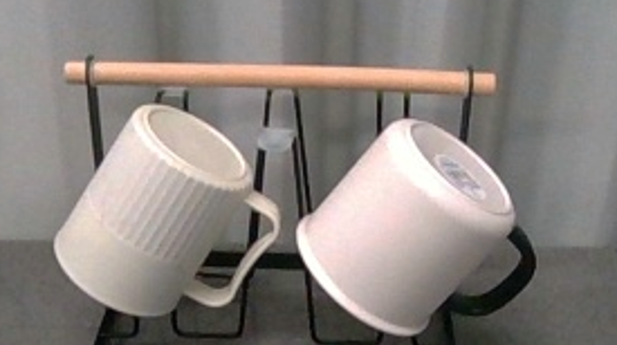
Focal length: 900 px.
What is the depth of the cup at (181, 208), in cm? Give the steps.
Actual size: about 11.6 cm
Edges: (116, 310), (227, 139)
Apparent size = sqrt((227 - 116)^2 + (310 - 139)^2) = 204 px
Distance from the camera = focal length * actual size / apparent size = 900 * 11.6 / 204 = 51.2 cm
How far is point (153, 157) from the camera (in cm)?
46.6
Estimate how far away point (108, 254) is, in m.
0.491
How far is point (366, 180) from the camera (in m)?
0.475
